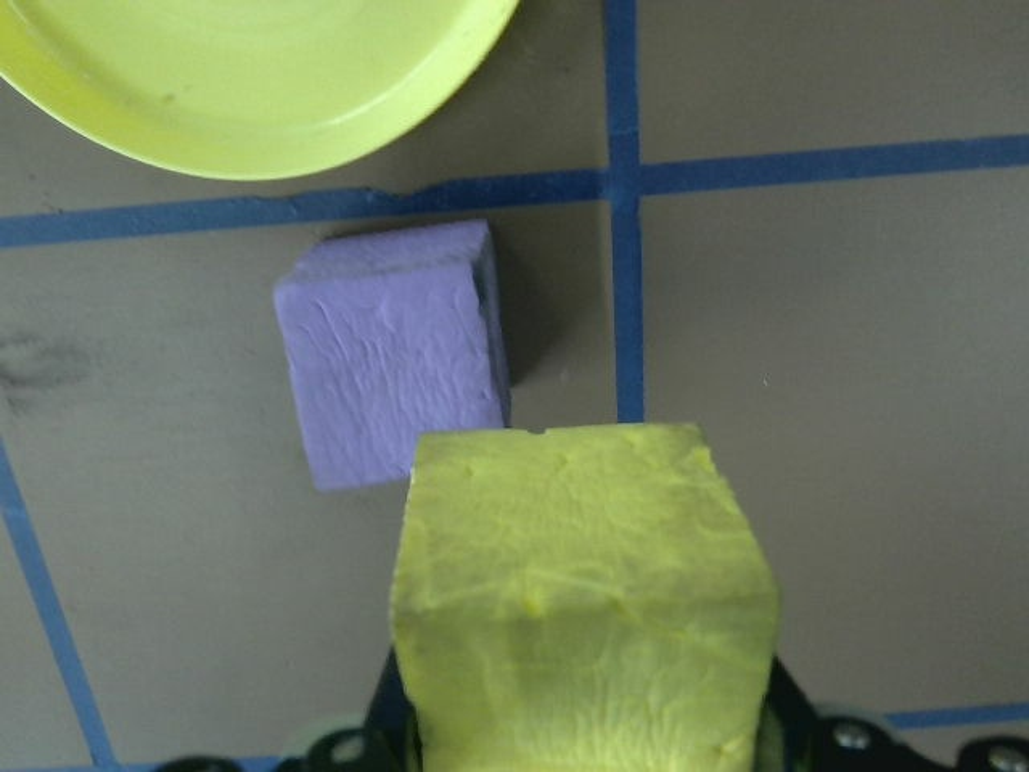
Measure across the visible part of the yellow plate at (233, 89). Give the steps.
Real size ≈ 12.4 cm
Opposite edges: (18, 89), (455, 89)
Apparent size = 455 - 18 = 437 px
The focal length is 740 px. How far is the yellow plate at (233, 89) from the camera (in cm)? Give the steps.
Depth = focal length · real size / apparent size = 740 · 12.4 / 437 = 21.0 cm
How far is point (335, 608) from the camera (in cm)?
30.2
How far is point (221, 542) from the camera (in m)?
0.29
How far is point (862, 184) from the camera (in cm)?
24.4
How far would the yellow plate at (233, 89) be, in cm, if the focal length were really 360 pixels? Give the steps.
Depth = focal length · real size / apparent size = 360 · 12.4 / 437 = 10.2 cm
